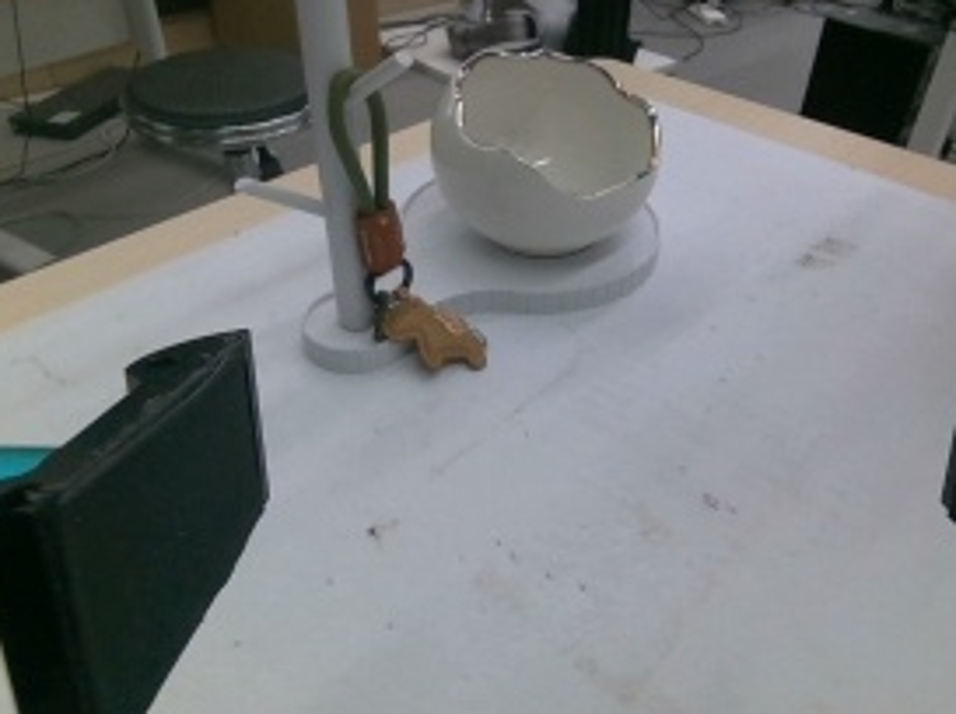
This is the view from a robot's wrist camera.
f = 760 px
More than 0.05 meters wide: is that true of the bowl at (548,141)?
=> Yes
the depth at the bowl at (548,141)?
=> 49.1 centimeters
